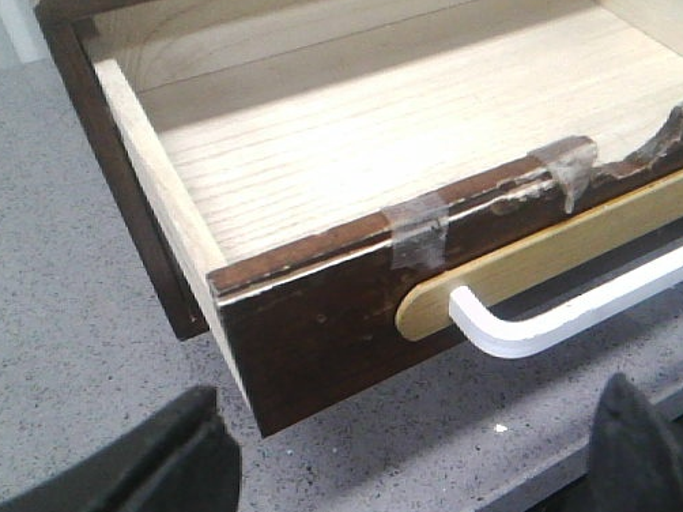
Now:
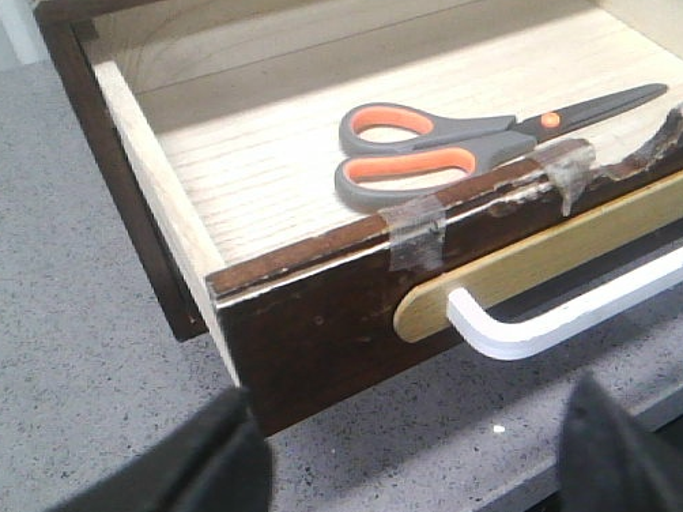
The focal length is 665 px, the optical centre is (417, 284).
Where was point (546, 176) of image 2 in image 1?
[548, 173]
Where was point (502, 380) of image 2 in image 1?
[503, 379]
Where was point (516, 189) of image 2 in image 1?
[518, 187]
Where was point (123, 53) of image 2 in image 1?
[123, 51]
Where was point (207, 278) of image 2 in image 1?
[208, 276]
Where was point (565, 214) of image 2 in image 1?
[567, 212]
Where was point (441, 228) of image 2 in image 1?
[443, 225]
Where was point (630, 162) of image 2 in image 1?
[633, 160]
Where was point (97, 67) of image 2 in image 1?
[98, 65]
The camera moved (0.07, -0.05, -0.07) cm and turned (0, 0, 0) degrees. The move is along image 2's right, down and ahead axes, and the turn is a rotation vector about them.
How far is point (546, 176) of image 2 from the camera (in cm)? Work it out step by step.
In image 1: (548, 173)
Lens distortion: small
Corrected for the turn = (548, 173) rotated by (0, 0, 0) degrees = (548, 173)
Parallax in y = 173 - 176 = -3 px, too small to triangulate
Estimated depth ≈ 22.5 cm
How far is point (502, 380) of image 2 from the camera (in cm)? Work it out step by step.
In image 1: (503, 379)
Lens distortion: small
Corrected for the turn = (503, 379) rotated by (0, 0, 0) degrees = (503, 379)
Parallax in x = 503 - 502 = 1 px, too small to triangulate
Estimated depth ≈ 38.2 cm
